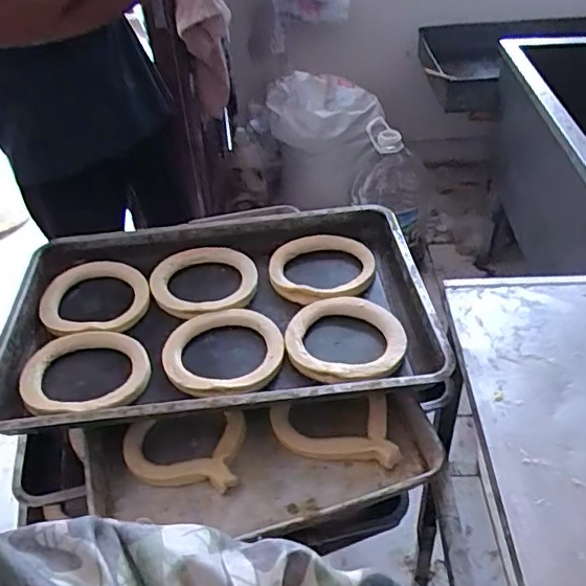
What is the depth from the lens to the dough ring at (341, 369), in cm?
83.6
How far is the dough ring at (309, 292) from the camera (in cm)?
97.6
